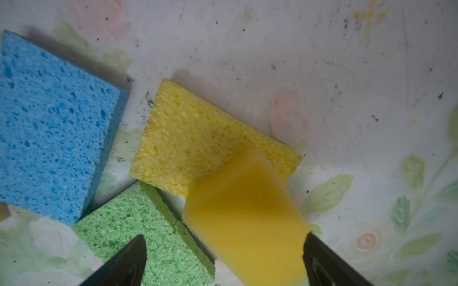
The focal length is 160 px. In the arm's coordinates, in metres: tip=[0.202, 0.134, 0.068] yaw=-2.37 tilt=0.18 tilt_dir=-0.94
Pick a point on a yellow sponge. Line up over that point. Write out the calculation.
Yellow sponge: pixel (245, 217)
Where the gripper would land: (222, 221)
Gap right in the image: about 0.016 m
Gap up in the image: about 0.002 m
Image right, in the arm's axes = (cos(yaw), sin(yaw)) = (cos(-2.37), sin(-2.37)) = (-0.717, -0.697)
Image up, in the arm's axes = (-sin(yaw), cos(yaw)) = (0.697, -0.717)
Move = gap right * image right + gap up * image up = 0.016 * (-0.717, -0.697) + 0.002 * (0.697, -0.717) = (-0.010, -0.013) m
Target = tip + move = (0.202, 0.134) + (-0.010, -0.013) = (0.192, 0.121) m
Length of the move = sqrt((-0.010)^2 + (-0.013)^2) = 0.016 m
Lined up already (within 0.02 m)? 0.016 < 0.02, so yes
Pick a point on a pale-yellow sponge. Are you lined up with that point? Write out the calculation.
Pale-yellow sponge: pixel (198, 138)
Where the gripper would land: (222, 221)
Gap right in the image: about -0.018 m
Gap up in the image: about 0.049 m
Image right, in the arm's axes = (cos(yaw), sin(yaw)) = (cos(-2.37), sin(-2.37)) = (-0.717, -0.697)
Image up, in the arm's axes = (-sin(yaw), cos(yaw)) = (0.697, -0.717)
Move = gap right * image right + gap up * image up = -0.018 * (-0.717, -0.697) + 0.049 * (0.697, -0.717) = (0.047, -0.023) m
Target = tip + move = (0.202, 0.134) + (0.047, -0.023) = (0.249, 0.111) m
Length of the move = sqrt(0.047^2 + (-0.023)^2) = 0.052 m
Lined up (within 0.02 m)? 0.052 >= 0.02, so no
